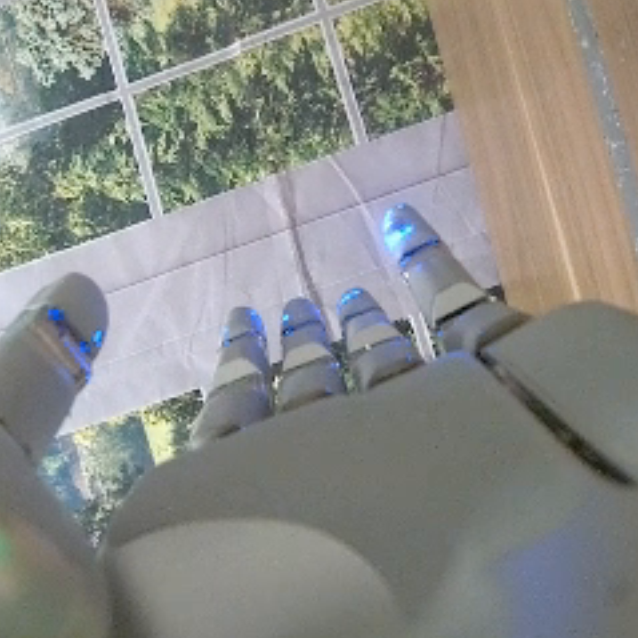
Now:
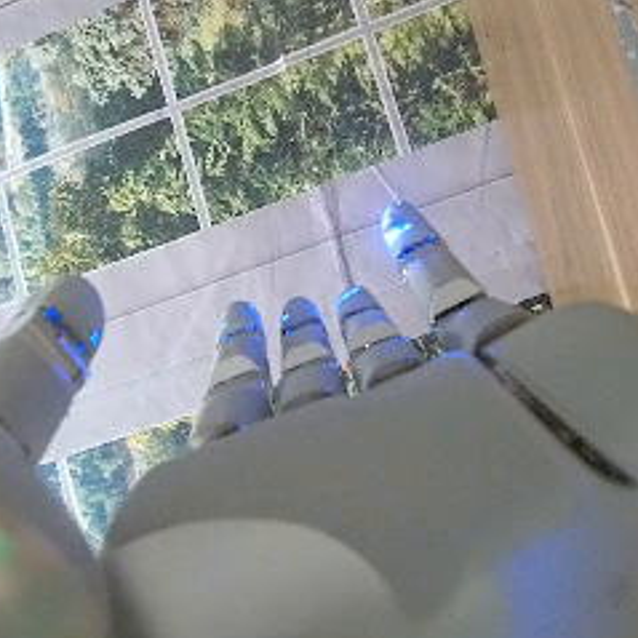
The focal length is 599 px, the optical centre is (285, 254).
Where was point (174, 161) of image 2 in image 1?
[124, 146]
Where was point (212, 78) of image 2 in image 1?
[164, 61]
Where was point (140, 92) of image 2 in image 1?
[88, 73]
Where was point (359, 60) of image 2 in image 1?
[316, 46]
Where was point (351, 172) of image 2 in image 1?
[306, 161]
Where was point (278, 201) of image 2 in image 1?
[233, 190]
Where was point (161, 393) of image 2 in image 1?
[108, 386]
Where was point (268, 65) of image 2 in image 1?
[223, 49]
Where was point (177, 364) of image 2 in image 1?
[127, 356]
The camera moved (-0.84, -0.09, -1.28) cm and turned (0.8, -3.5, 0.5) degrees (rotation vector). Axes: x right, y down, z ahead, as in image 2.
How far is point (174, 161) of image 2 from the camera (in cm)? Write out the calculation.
Match in image 1: (124, 146)
Lens distortion: small, but non-square pixels can throw off triangulation
Depth ≈ 57.4 cm
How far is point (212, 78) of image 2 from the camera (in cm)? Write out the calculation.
Match in image 1: (164, 61)
Lens distortion: small, but non-square pixels can throw off triangulation
Depth ≈ 57.5 cm
